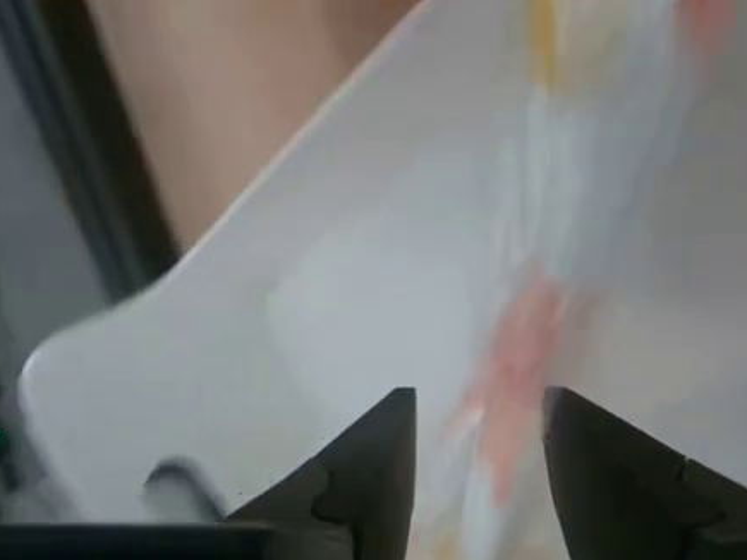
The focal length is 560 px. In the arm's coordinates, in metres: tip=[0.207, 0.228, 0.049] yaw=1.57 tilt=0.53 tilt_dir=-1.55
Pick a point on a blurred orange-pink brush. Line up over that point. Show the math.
Blurred orange-pink brush: pixel (512, 371)
Going straight down, the gripper lands at: (571, 326)
Offset right in the image ≈ -0.014 m
Offset up in the image ≈ -0.014 m
Image right, in the arm's axes = (cos(yaw), sin(yaw)) = (cos(1.57), sin(1.57)) = (0.001, 1.000)
Image up, in the arm's axes = (-sin(yaw), cos(yaw)) = (-1.000, 0.001)
Move = offset right × image right + offset up × image up = -0.014 × (0.001, 1.000) + (-0.014) × (-1.000, 0.001) = (0.014, -0.014) m
Goal = tip + move = (0.207, 0.228) + (0.014, -0.014) = (0.221, 0.214) m
Length of the move = √(0.014² + (-0.014)²) = 0.01980 m
Lined up before the move (within 0.02 m)? 0.01980 < 0.02, so yes
